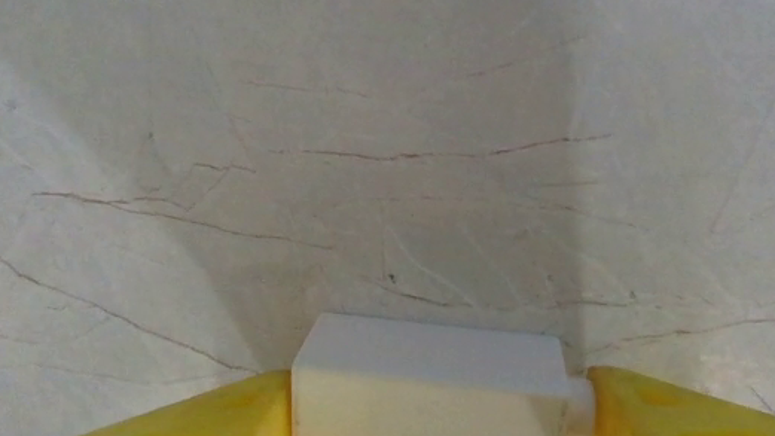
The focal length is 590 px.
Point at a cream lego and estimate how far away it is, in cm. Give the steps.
Position in the image: (424, 424)
Edges: (293, 424), (589, 424)
Size in the image = 589 − 293 = 296 px
True size ≈ 4.2 cm
Depth = focal length × true size / size in the image = 590 × 4.2 / 296 = 8.4 cm
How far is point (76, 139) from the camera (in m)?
0.091
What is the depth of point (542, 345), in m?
0.090
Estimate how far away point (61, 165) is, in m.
0.092
